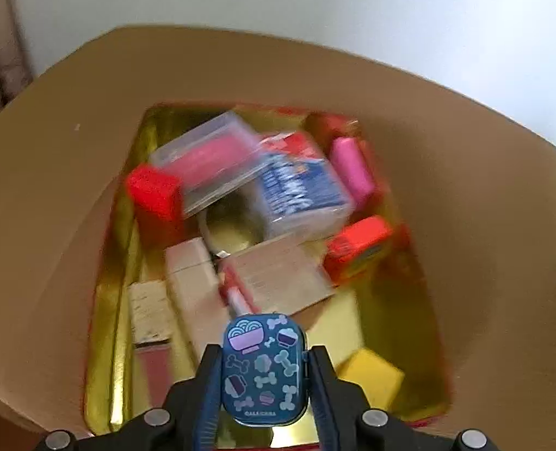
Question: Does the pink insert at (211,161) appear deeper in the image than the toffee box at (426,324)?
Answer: Yes

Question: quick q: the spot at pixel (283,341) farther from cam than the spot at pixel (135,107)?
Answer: No

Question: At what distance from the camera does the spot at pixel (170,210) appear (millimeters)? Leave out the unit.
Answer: 203

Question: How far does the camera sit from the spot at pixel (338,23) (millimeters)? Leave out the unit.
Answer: 497

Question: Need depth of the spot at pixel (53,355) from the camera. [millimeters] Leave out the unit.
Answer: 172

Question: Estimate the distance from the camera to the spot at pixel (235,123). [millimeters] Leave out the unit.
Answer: 249

